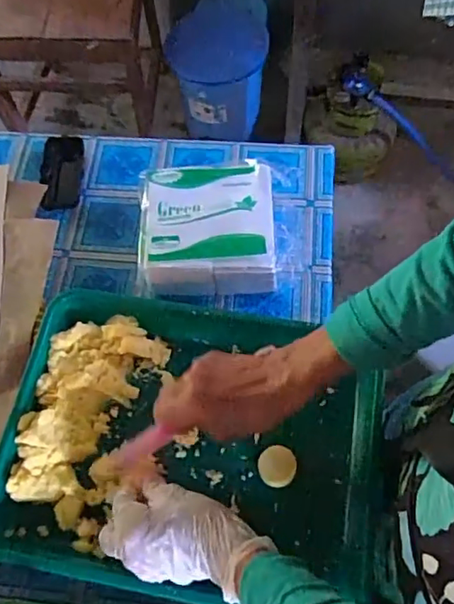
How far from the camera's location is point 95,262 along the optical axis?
0.661 metres

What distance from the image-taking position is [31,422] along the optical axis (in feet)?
1.736

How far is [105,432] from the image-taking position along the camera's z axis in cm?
56.8

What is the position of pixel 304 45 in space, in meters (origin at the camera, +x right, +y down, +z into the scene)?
(0.189, -0.623, 1.329)

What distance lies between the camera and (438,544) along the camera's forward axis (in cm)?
35.9

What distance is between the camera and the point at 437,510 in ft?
1.180

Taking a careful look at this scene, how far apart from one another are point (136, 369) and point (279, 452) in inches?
6.94

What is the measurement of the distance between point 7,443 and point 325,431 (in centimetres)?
31.3

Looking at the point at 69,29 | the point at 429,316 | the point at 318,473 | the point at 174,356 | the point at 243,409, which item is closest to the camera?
the point at 429,316

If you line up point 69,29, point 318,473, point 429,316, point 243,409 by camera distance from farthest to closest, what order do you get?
point 69,29
point 318,473
point 243,409
point 429,316

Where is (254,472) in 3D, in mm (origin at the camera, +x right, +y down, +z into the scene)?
(27, 168, 540)

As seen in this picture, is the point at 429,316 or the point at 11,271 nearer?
the point at 429,316

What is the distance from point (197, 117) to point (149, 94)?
143 mm

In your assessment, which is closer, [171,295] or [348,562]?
[348,562]

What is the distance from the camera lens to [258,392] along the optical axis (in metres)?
0.456

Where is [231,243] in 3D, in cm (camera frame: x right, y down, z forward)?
(0.5, -6.3, 58.6)

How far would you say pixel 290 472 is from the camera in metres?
0.523

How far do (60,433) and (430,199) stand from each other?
1.249 m

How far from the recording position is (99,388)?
575 millimetres

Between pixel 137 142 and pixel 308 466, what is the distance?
467mm

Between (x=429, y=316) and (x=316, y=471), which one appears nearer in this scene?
(x=429, y=316)

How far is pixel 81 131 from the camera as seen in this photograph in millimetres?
1723

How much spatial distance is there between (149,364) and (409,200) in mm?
1117
